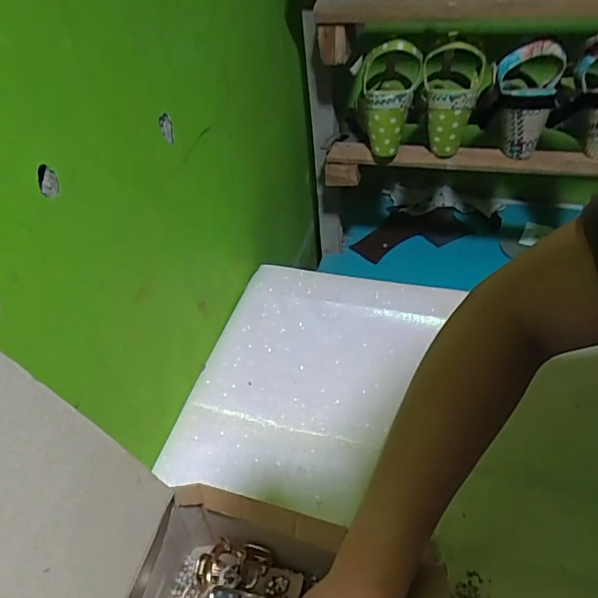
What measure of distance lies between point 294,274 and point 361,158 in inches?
7.69

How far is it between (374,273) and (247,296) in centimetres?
31.9

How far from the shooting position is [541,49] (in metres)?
0.56

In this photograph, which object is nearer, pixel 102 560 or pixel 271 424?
pixel 102 560

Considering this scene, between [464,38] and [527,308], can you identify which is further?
[464,38]

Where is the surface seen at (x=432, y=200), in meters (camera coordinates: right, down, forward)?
(0.273, -0.203, 0.988)

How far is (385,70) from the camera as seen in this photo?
711mm

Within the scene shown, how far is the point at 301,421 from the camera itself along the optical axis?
52.1cm

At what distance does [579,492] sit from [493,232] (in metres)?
0.56

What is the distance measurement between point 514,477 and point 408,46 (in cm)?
50.9

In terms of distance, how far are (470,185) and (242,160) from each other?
0.50 metres

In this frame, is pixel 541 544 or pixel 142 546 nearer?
pixel 142 546

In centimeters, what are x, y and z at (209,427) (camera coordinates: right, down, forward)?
(-9.7, 13.8, 51.8)

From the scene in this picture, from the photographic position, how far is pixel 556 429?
1.630ft

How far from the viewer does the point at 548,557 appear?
41.2cm

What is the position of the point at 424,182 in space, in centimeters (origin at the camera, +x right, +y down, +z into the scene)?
(25.8, -24.1, 99.7)

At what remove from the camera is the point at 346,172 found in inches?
28.00

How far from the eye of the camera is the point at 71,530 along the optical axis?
29.1cm

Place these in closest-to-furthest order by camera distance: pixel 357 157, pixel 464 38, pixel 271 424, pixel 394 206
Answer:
pixel 271 424, pixel 464 38, pixel 357 157, pixel 394 206

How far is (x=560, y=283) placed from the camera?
270 millimetres

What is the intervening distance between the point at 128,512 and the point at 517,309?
28.2 centimetres

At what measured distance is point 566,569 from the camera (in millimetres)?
404

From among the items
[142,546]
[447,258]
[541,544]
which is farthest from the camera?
[447,258]
